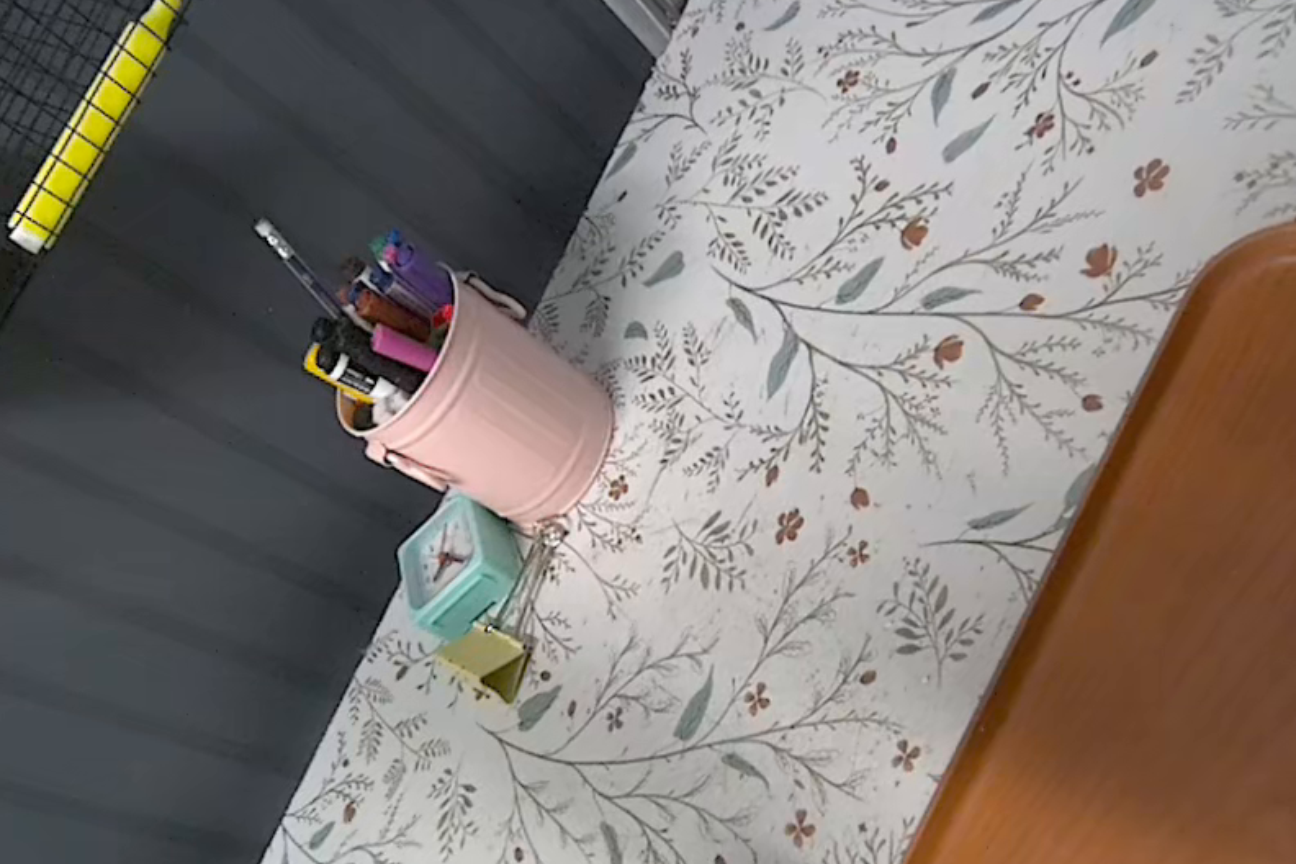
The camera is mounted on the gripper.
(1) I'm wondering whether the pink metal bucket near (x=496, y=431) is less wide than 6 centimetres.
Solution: no
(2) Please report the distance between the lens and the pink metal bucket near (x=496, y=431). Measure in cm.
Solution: 57.0 centimetres, roughly.
